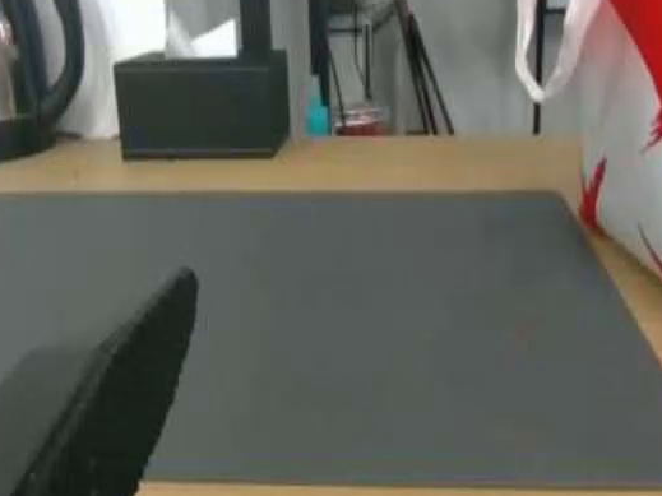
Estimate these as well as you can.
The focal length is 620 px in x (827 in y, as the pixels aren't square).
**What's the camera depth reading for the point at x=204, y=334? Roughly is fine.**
About 43 centimeters.

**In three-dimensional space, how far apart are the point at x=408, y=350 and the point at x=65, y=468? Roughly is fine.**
About 32 centimeters.

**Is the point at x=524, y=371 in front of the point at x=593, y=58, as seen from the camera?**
Yes.

